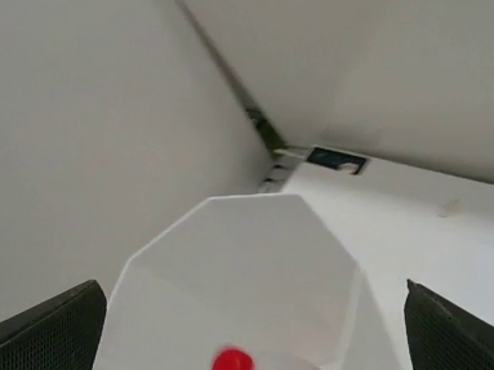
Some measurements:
How far from the tips of my gripper is the white bin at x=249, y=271, in centimetres? Answer in JSON.
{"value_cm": 30.9}

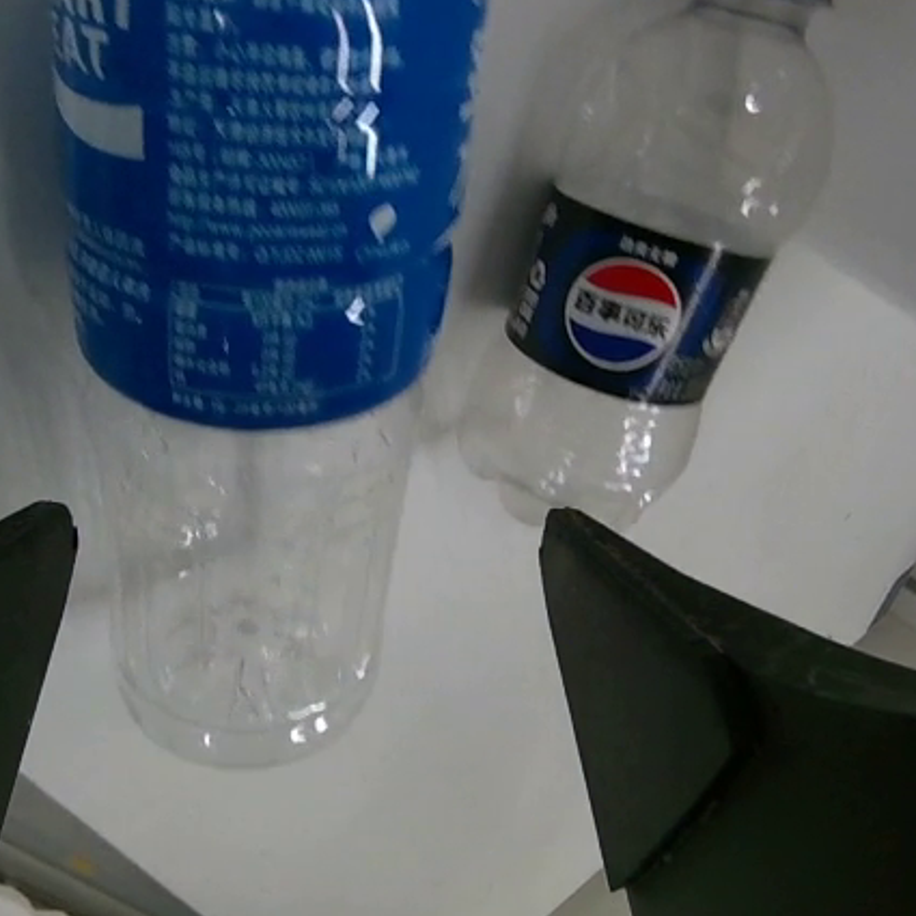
How far from the tips of my gripper is the blue-labelled bottle at x=266, y=63, in centimetres? Answer in JSON.
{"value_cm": 7.8}

